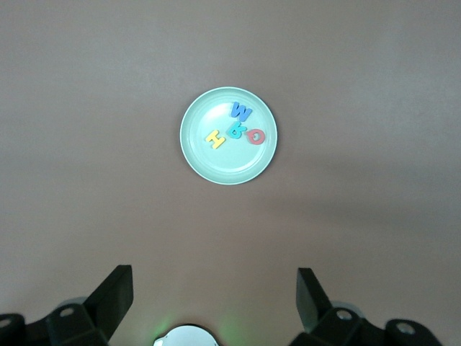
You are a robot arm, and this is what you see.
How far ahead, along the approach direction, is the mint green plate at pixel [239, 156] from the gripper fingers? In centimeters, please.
44.2 cm
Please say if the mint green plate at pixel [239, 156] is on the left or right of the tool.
Right
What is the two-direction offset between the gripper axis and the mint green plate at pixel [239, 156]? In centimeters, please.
2.4 cm to the right and 6.5 cm up
